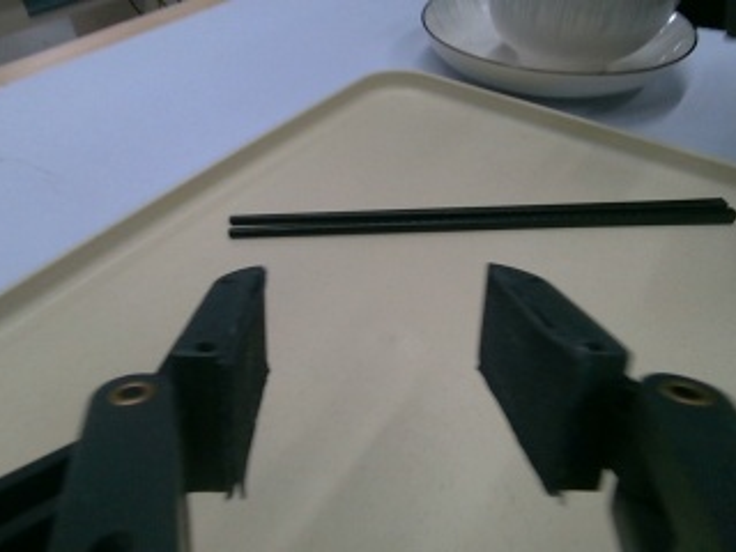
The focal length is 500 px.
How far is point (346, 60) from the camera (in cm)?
37.6
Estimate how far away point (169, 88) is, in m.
0.353
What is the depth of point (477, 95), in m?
0.310
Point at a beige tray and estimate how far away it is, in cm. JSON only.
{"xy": [392, 470], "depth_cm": 15.8}
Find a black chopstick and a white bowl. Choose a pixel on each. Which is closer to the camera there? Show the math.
Black chopstick: at (672, 212), depth ≈ 23.3 cm
White bowl: at (564, 33), depth ≈ 28.9 cm
Depths: 23.3 < 28.9
Closer: black chopstick
